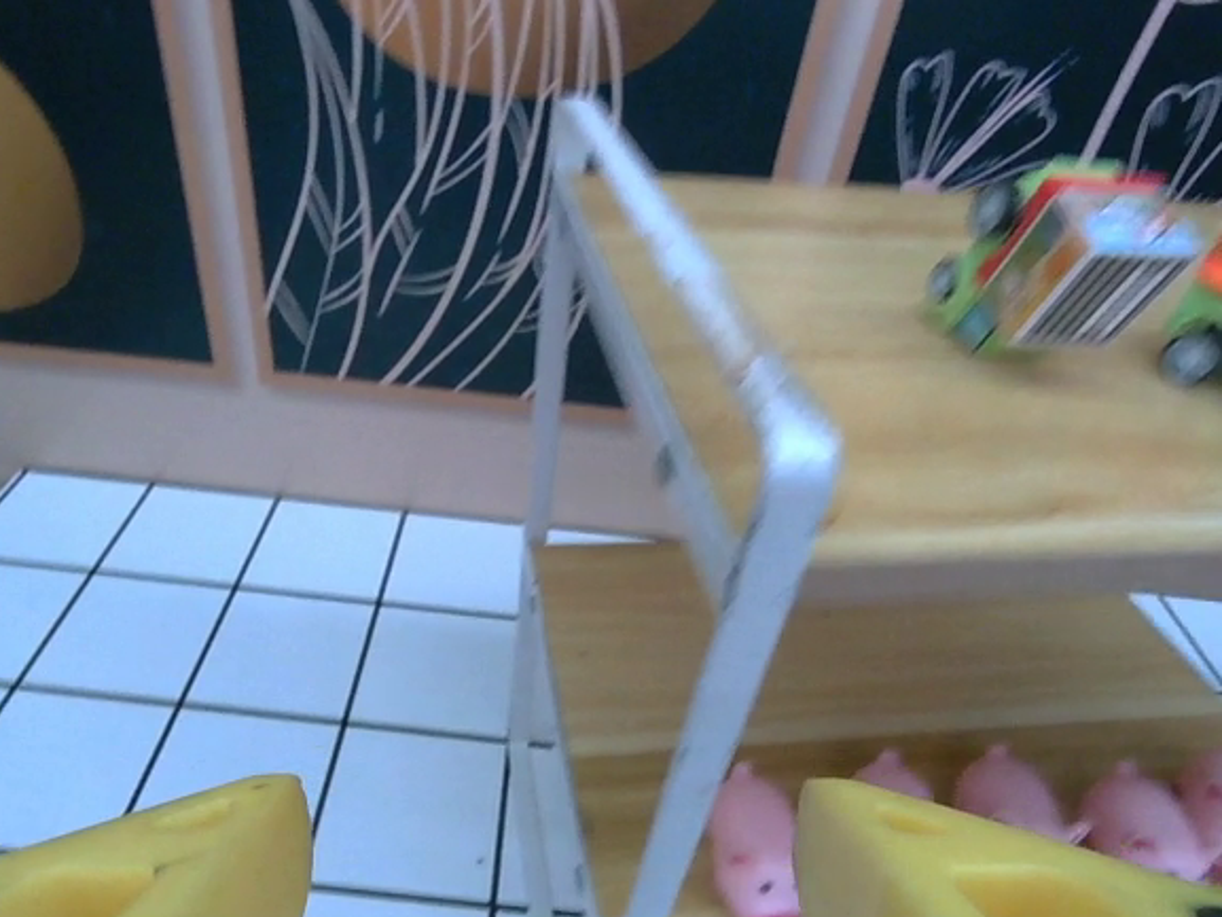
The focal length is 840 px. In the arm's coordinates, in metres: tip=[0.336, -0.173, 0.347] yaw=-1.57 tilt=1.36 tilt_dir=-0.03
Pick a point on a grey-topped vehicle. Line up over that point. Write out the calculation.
Grey-topped vehicle: pixel (1064, 265)
Where the gripper would land: below the image
Error right in the image ≈ 0.107 m
Error up in the image ≈ 0.119 m
Image right, in the arm's axes = (cos(yaw), sin(yaw)) = (cos(-1.57), sin(-1.57)) = (0.001, -1.000)
Image up, in the arm's axes = (-sin(yaw), cos(yaw)) = (1.000, 0.001)
Move = error right × image right + error up × image up = 0.107 × (0.001, -1.000) + 0.119 × (1.000, 0.001) = (0.119, -0.107) m
Target = tip + move = (0.336, -0.173) + (0.119, -0.107) = (0.455, -0.280) m
Distance to move = √(0.119² + (-0.107)²) = 0.160 m
Lined up already (within 0.02 m)? 0.160 ≥ 0.02, so no
